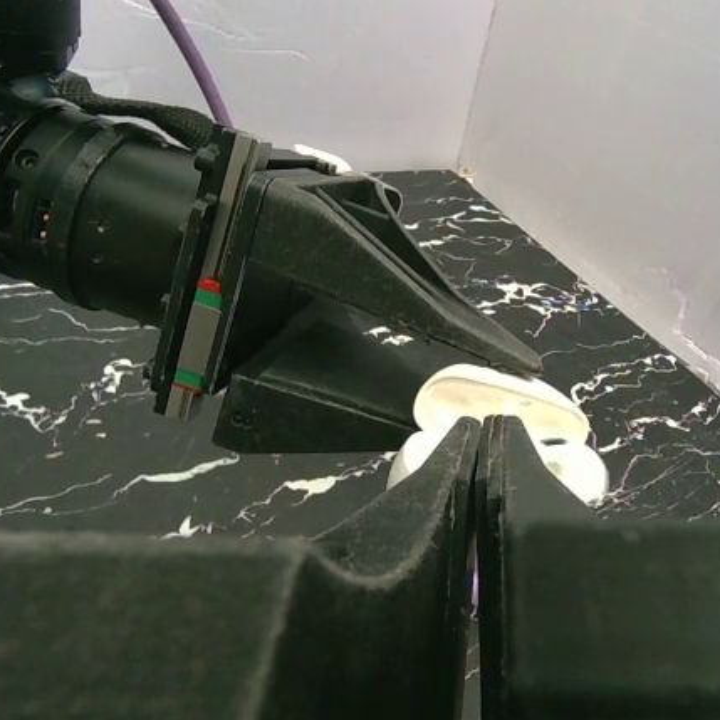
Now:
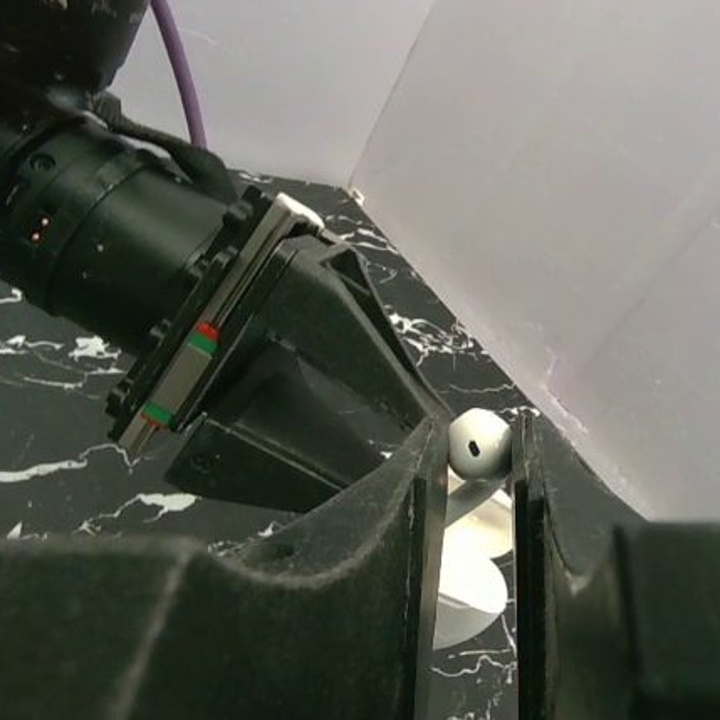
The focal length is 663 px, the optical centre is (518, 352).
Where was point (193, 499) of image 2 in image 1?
[333, 479]
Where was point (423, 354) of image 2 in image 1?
[546, 317]
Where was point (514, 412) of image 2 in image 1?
[647, 361]
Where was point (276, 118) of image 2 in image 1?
[376, 115]
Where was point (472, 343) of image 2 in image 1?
[596, 298]
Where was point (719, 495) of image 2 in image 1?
out of view
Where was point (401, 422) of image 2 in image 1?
moved
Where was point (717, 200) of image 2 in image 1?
out of view
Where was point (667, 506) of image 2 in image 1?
out of view
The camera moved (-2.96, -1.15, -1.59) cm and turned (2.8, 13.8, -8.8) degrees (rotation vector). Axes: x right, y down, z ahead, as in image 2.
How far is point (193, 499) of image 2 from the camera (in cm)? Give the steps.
Match in image 1: (333, 479)
Lens distortion: small
Without the rotation = (333, 479) rotated by (-2.8, -13.8, 8.8) degrees = (119, 482)
Shift in x = 119 - 193 = -74 px
Pixels from centre = 119 - 518 = -399 px
Depth = (focal length · move right - pixels from centre · move ahead) / shift = (663 · (-2.96) - (-399) · (-1.59)) / (-74) = (-1962.48 - 634.41) / (-74) = -2596.89 / (-74) = 35.1 cm
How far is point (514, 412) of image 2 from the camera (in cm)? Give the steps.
Match in image 1: (647, 361)
Lens distortion: small
Without the rotation = (647, 361) rotated by (-2.8, -13.8, 8.8) degrees = (481, 400)
Shift in x = 481 - 514 = -33 px
Pixels from centre = 481 - 518 = -37 px
Depth = (focal length · move right - pixels from centre · move ahead) / shift = (663 · (-2.96) - (-37) · (-1.59)) / (-33) = (-1962.48 - 58.83) / (-33) = -2021.31 / (-33) = 61.3 cm
